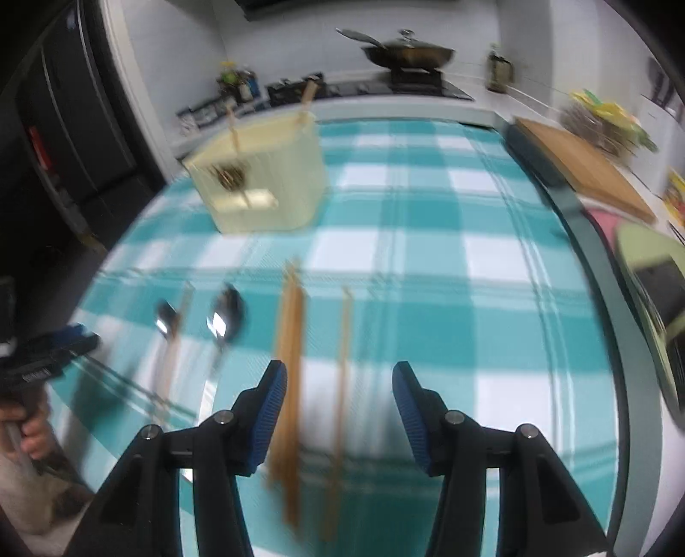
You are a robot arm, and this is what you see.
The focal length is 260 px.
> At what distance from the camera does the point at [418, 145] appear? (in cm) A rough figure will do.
Approx. 46 cm
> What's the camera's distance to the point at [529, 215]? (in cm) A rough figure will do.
Approx. 29 cm
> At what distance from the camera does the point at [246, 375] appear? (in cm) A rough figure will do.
Approx. 23 cm
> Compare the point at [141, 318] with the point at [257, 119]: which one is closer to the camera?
The point at [141, 318]
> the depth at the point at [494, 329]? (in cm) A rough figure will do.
Approx. 21 cm
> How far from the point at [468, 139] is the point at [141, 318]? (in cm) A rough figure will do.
Approx. 71 cm
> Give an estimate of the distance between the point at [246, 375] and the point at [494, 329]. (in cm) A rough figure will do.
Approx. 23 cm
